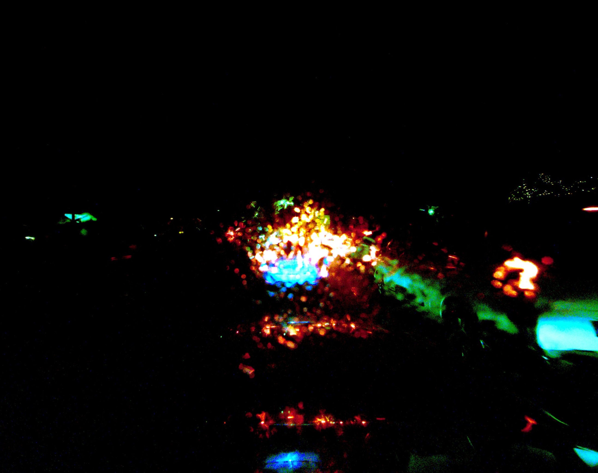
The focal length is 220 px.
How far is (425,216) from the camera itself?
3744 millimetres

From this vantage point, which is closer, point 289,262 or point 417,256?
point 417,256

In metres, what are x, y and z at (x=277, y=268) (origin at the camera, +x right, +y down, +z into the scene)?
(-0.66, 0.82, 5.67)

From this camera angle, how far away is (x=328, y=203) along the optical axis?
163 ft

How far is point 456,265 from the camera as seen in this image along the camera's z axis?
9.16 ft

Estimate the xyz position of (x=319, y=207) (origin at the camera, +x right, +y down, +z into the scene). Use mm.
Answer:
(3535, -6192, 49806)

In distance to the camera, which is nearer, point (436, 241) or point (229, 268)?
point (436, 241)

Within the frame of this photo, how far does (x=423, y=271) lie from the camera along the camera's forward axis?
3.46 metres

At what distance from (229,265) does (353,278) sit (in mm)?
7000

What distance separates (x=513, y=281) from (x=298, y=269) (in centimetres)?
422

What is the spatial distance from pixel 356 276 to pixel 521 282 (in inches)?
253

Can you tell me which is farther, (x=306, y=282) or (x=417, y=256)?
(x=306, y=282)

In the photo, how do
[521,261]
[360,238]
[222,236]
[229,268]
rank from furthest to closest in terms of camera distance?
[222,236] → [229,268] → [360,238] → [521,261]

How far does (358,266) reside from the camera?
9.80 m

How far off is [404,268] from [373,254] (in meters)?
5.76

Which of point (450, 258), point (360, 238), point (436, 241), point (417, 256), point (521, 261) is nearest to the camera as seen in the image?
point (521, 261)

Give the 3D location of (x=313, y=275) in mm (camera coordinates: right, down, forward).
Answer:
(262, 1021, 5741)

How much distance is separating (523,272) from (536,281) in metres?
0.12

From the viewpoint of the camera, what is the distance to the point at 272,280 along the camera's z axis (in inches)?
226

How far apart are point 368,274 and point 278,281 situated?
5014 mm

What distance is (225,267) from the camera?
11.7 m

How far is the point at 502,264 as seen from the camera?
2.16 m

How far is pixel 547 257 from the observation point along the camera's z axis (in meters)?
1.99
